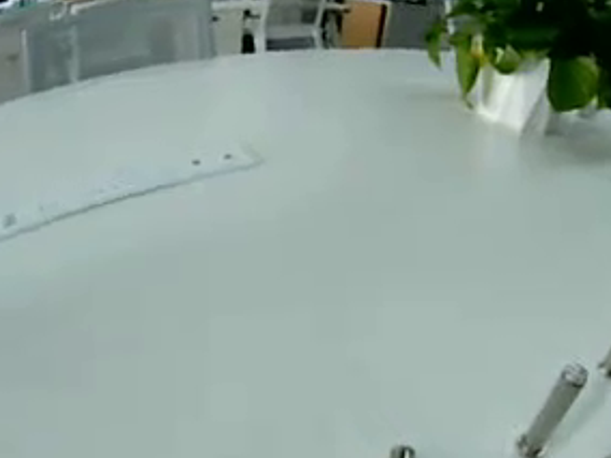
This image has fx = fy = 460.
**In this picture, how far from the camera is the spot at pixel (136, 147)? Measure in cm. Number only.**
50.2

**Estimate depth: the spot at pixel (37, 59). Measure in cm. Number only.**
82.7

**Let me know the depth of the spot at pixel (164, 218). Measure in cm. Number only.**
36.4

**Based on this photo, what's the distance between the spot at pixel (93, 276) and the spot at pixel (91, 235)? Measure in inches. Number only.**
2.3

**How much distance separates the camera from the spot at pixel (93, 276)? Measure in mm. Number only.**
299

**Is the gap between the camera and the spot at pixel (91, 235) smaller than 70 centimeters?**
Yep

